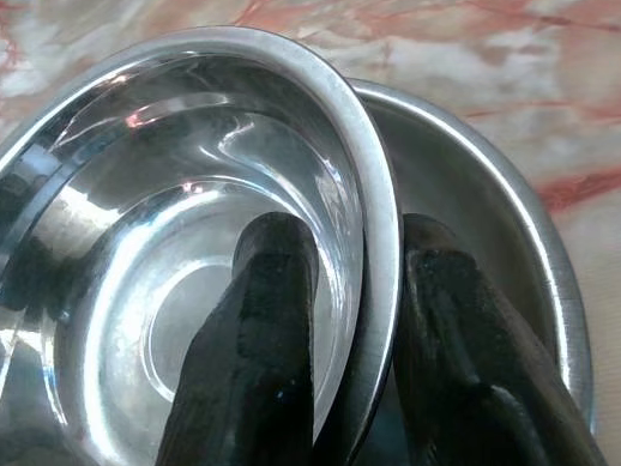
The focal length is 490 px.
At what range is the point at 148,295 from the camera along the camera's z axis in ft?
0.53

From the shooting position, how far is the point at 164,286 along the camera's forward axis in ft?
0.52

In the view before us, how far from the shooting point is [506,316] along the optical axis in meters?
0.06

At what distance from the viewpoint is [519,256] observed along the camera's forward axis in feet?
0.37

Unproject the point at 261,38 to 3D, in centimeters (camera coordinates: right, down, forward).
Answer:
(-1.2, -4.6, 11.3)

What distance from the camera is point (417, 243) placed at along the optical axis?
78 millimetres

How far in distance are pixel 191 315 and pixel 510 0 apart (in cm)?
19.1

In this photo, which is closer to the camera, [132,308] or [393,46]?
[132,308]

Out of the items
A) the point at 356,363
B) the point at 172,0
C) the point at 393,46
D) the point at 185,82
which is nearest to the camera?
the point at 356,363

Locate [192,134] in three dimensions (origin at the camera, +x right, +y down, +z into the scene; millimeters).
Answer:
(-38, -32, 153)

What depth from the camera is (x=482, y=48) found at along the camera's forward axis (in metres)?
0.20

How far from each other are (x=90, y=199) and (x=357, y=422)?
13.3 centimetres

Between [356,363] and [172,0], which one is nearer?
[356,363]

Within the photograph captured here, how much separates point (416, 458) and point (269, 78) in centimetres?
8.8

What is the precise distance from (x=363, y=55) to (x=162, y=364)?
0.16m

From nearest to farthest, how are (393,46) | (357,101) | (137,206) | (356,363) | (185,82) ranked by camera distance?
(356,363)
(357,101)
(185,82)
(137,206)
(393,46)

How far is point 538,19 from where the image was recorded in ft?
0.66

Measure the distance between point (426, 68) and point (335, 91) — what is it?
125 mm

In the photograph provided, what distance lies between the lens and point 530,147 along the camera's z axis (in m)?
0.17

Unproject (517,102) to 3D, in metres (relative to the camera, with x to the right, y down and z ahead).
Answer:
(0.076, -0.048, 0.180)

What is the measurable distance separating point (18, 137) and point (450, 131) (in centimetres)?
13.1

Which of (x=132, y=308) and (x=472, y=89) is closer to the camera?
(x=132, y=308)

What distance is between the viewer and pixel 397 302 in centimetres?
7.2
